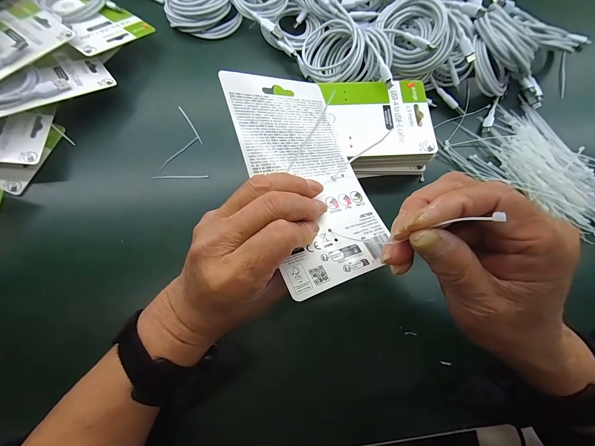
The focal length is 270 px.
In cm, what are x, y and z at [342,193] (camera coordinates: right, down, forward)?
(3.8, -2.5, 22.9)

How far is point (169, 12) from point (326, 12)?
21.6cm

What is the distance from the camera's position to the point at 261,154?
20.0cm

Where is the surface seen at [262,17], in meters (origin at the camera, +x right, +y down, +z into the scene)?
(-0.046, -0.271, 0.354)

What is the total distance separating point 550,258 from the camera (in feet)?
0.457

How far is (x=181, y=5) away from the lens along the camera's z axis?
1.210ft

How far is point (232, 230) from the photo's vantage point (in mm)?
160

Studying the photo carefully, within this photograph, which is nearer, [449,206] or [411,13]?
[449,206]

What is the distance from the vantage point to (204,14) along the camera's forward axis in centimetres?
37.1

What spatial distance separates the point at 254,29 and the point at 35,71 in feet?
0.901

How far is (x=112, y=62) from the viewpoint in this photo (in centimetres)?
36.0

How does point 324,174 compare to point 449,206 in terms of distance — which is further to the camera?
point 324,174

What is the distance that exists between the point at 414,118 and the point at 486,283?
0.221 m

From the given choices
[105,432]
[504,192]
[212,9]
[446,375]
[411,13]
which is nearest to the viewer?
[504,192]

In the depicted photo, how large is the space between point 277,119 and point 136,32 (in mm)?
287

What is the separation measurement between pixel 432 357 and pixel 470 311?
0.522 ft

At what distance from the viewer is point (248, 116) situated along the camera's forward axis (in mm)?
203

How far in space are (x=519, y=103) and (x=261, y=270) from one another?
1.394 ft

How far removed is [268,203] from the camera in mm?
163

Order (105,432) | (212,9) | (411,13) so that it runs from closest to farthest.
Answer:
(105,432), (411,13), (212,9)

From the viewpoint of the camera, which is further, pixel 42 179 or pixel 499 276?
pixel 42 179

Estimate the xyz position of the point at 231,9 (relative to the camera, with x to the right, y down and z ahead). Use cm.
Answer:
(-9.1, -29.7, 37.4)

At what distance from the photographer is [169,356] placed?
0.198 m
